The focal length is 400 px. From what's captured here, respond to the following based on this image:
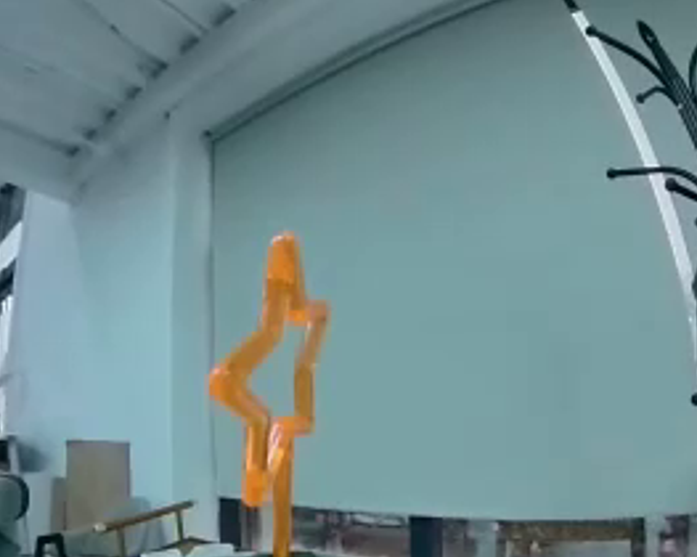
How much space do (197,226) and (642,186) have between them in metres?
1.72

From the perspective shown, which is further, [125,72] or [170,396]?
[125,72]

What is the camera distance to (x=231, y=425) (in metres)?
1.51

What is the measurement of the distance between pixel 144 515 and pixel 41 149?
7.822 feet

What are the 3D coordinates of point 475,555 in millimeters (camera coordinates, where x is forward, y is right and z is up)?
(1061, 430, -845)

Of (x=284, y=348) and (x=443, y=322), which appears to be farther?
(x=284, y=348)

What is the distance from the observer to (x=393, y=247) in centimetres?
137.3

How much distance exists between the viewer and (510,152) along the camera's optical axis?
126.1 centimetres

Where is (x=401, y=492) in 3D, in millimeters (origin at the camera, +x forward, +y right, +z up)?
(1131, 180, -651)

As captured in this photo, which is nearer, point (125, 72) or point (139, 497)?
point (139, 497)

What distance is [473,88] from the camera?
1.38 m

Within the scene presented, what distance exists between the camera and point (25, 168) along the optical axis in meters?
2.05

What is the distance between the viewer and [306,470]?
1.30 m

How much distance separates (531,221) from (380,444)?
82.2cm

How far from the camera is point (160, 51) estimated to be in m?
1.80

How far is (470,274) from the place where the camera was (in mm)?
1225

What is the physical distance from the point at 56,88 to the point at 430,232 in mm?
2104
